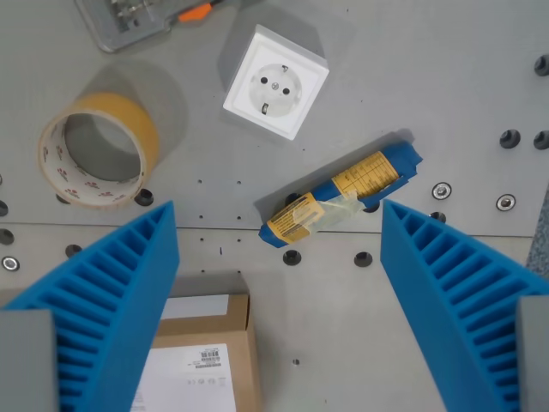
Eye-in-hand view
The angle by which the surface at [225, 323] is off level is 89°.
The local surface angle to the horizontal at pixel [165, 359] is 0°.
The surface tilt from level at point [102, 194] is 90°.
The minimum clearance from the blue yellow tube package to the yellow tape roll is 10.7cm.
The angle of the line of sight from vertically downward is 26°.
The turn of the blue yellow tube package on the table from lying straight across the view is 30°.
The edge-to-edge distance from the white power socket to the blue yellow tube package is 6.1cm.
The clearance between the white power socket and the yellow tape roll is 7.0cm.
